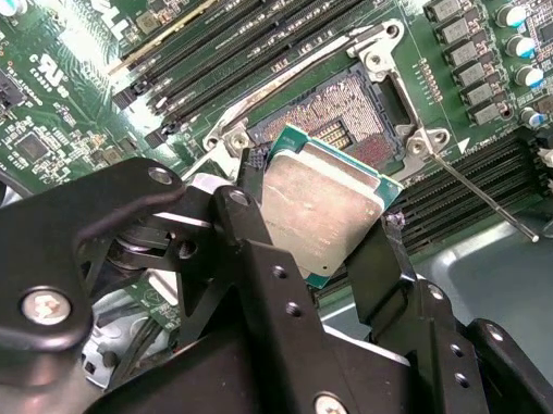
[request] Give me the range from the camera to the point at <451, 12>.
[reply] 176 millimetres
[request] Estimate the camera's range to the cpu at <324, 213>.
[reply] 149 millimetres
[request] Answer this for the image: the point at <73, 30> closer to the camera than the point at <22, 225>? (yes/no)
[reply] no
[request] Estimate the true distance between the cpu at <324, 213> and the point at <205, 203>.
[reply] 45 millimetres
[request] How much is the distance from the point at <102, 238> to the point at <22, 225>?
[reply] 16 millimetres
